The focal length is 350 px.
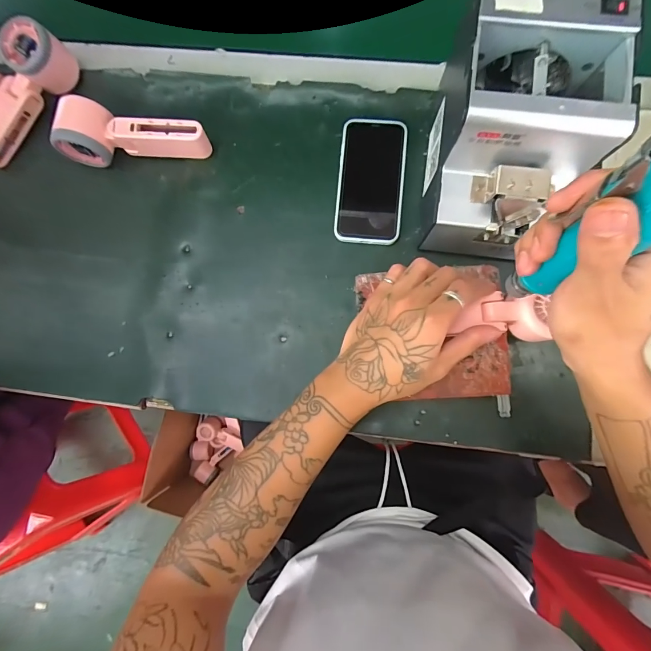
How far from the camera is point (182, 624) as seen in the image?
270mm

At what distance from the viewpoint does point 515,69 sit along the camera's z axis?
324 mm

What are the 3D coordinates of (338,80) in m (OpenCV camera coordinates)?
(0.016, -0.298, 0.428)

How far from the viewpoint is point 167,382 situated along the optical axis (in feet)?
1.318

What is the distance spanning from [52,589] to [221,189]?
135.2 cm

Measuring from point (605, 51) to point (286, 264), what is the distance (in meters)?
0.340

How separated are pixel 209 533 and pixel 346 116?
459 mm

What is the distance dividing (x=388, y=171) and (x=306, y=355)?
23.5 centimetres

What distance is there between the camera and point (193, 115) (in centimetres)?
43.0

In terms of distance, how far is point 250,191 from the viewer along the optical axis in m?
0.425

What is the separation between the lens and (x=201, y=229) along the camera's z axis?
424 millimetres

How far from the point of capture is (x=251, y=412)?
39.0cm

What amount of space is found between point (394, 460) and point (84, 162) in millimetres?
574

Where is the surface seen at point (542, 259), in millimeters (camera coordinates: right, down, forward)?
(142, -43, 230)

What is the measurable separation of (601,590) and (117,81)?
4.480 ft

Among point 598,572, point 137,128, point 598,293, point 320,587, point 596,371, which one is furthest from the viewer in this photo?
point 598,572

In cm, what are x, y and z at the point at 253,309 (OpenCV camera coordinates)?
(-8.5, -1.8, 41.4)

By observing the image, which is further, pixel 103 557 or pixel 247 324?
pixel 103 557

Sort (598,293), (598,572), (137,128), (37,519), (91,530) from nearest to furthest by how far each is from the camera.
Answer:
(598,293) < (137,128) < (37,519) < (598,572) < (91,530)

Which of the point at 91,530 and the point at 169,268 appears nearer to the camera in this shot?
the point at 169,268

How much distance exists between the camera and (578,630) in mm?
776

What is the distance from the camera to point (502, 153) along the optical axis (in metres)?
0.318

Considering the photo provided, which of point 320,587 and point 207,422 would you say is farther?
point 207,422
